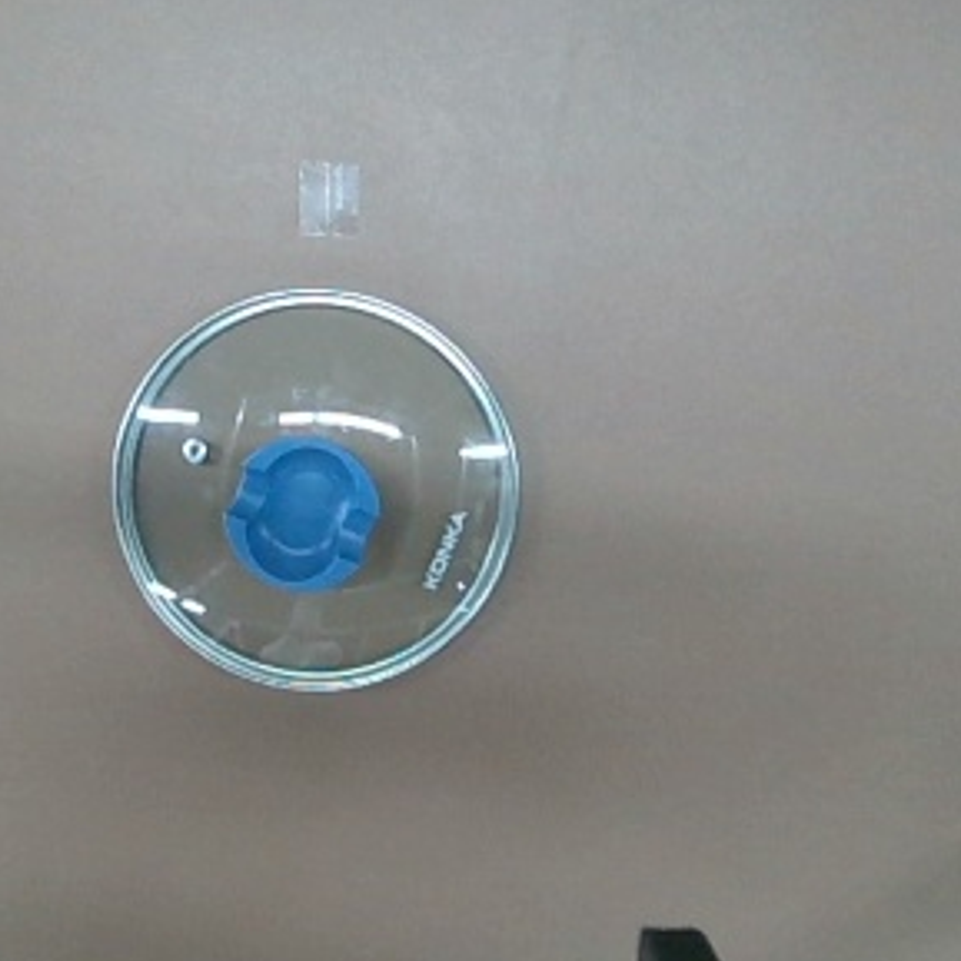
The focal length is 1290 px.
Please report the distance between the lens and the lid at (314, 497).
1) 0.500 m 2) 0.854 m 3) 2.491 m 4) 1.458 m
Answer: 1) 0.500 m
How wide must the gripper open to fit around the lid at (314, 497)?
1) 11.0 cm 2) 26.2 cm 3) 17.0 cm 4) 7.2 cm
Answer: 3) 17.0 cm
